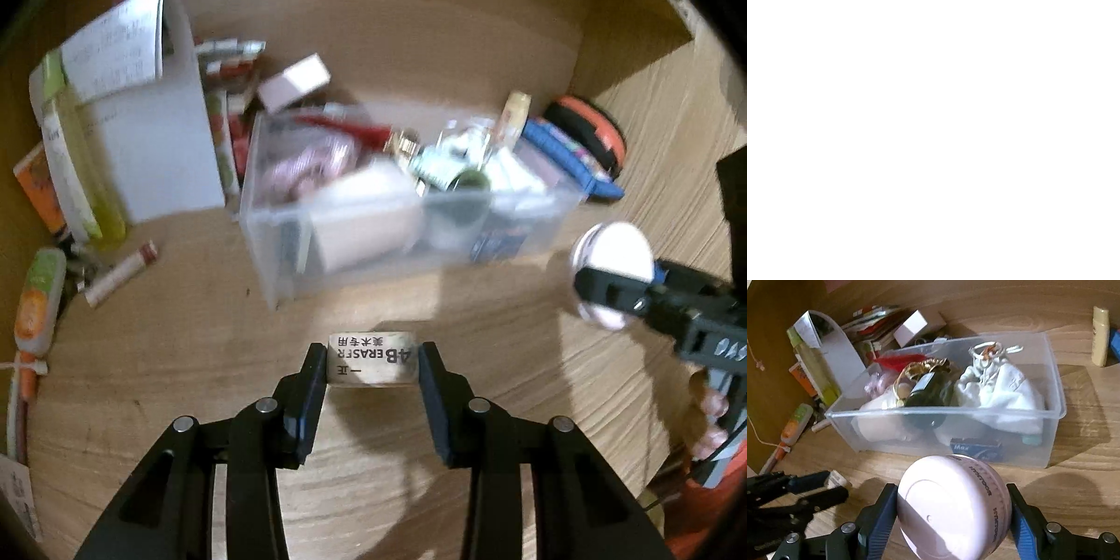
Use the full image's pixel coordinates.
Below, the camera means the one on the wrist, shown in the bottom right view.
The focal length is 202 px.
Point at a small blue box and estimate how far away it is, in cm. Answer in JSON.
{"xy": [975, 446], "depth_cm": 18.1}
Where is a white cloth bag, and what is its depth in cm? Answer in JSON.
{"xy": [998, 391], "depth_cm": 17.0}
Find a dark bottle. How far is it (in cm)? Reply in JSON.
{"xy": [930, 391], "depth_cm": 17.5}
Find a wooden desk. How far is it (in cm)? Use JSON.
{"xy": [1099, 498], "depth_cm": 13.4}
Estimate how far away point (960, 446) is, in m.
0.188
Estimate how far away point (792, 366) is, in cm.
35.5
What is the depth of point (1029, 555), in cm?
6.6
